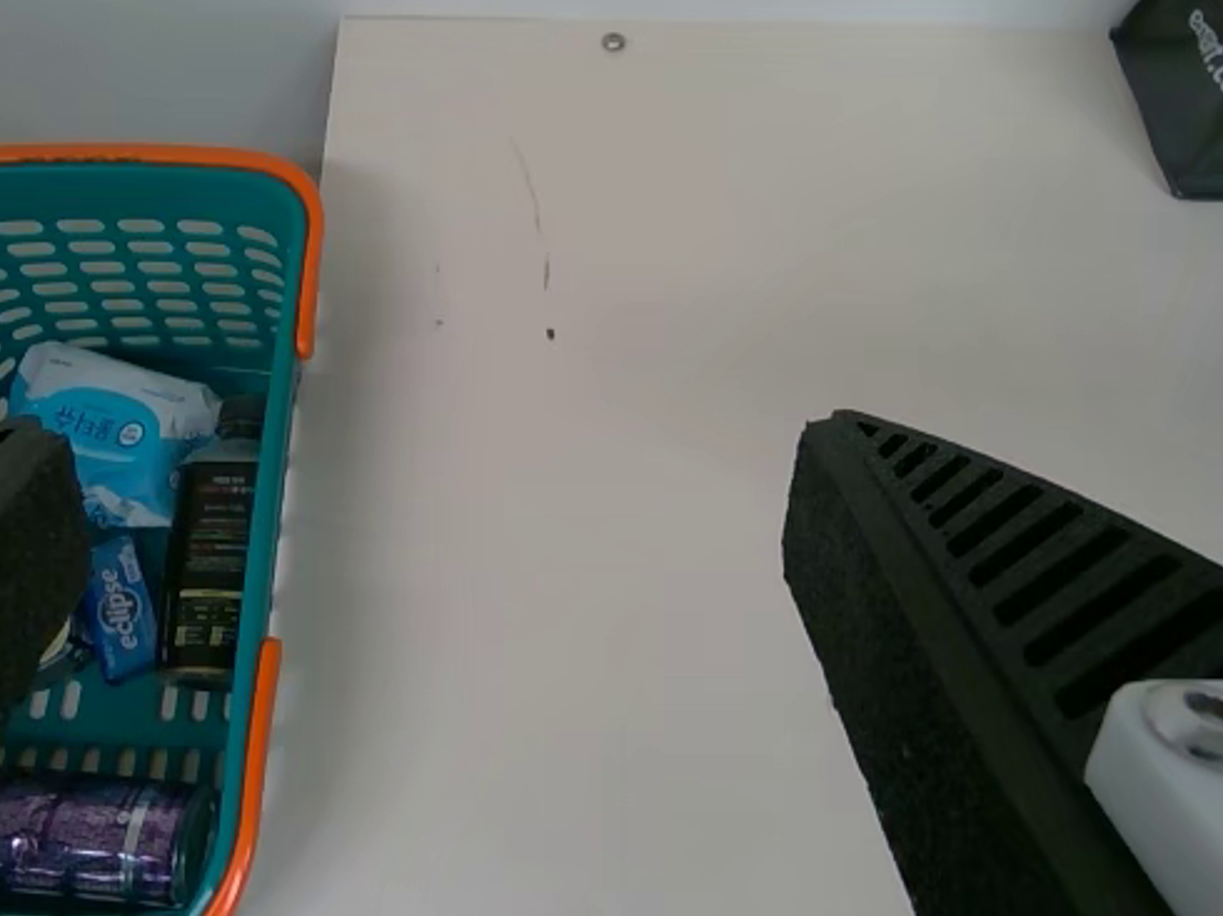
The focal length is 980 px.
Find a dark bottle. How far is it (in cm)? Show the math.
Position in the image: (208, 557)
Opposite edges: (192, 680), (227, 400)
Size in pixels = sqrt((227 - 192)**2 + (680 - 400)**2) = 282 px
Actual size ~ 16.3 cm
Distance from the camera = focal length * actual size / size in pixels = 980 * 16.3 / 282 = 56.6 cm
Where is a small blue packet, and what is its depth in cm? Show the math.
Position in the image: (118, 607)
Opposite edges: (101, 542), (134, 673)
Size in pixels = sqrt((134 - 101)**2 + (673 - 542)**2) = 135 px
Actual size ~ 7.8 cm
Distance from the camera = focal length * actual size / size in pixels = 980 * 7.8 / 135 = 56.6 cm
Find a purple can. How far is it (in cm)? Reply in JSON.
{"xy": [31, 834], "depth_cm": 47.0}
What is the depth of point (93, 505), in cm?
58.1
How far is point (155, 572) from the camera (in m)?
0.574
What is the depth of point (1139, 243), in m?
0.526
